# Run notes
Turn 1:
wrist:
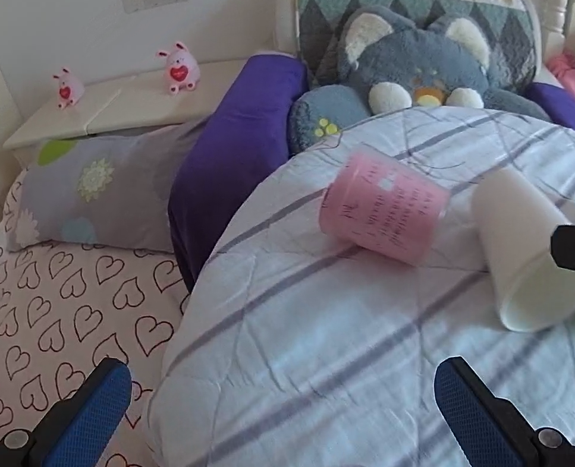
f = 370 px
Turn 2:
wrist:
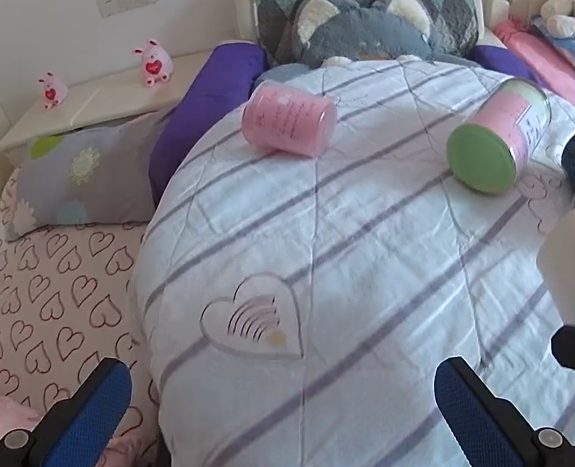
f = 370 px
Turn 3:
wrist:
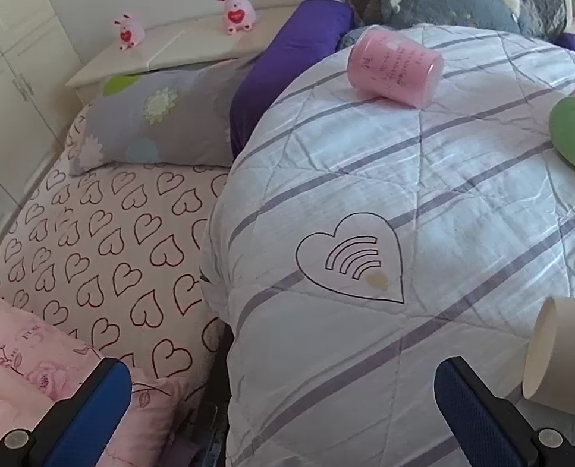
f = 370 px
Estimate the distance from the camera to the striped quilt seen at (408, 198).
9.4 inches
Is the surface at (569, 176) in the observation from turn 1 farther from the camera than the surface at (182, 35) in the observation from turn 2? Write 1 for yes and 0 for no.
0
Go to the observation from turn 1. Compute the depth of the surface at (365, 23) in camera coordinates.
30.1 inches
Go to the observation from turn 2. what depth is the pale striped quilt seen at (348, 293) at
9.2 inches
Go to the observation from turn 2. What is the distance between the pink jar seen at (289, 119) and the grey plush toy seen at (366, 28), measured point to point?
27.6 inches
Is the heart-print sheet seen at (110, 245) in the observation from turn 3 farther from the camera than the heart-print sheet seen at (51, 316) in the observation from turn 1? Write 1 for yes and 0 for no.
1
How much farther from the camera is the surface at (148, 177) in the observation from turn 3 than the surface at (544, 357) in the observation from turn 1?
32.1 inches
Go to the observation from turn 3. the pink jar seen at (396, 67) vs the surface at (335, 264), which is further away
the pink jar seen at (396, 67)
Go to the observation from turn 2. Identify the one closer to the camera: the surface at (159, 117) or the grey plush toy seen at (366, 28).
the grey plush toy seen at (366, 28)
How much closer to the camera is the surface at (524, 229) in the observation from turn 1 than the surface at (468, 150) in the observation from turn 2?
3.7 inches
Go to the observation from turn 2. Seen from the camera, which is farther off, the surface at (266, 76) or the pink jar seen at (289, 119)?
the surface at (266, 76)
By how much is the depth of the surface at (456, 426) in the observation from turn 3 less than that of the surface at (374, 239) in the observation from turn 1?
5.1 inches
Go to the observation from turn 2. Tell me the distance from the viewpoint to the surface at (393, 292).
9.0 inches
